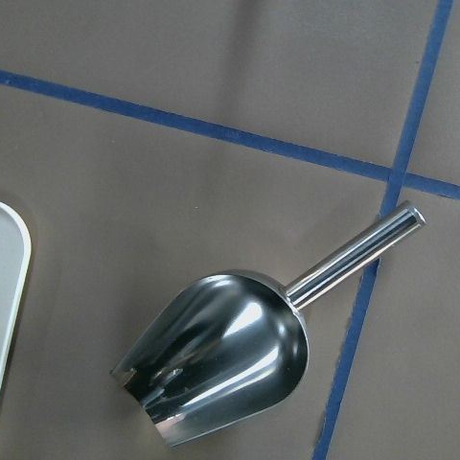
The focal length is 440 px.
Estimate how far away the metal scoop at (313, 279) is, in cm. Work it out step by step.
True span ≈ 23.2 cm
Edges: (148, 413), (408, 203)
Span in the image = √((408 − 148)² + (413 − 203)²) = 334 px
Depth = focal length × true span ÷ span in the image = 440 × 23.2 ÷ 334 = 30.6 cm
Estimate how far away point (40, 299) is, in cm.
33.0
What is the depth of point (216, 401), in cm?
30.3
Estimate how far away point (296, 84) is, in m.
0.313
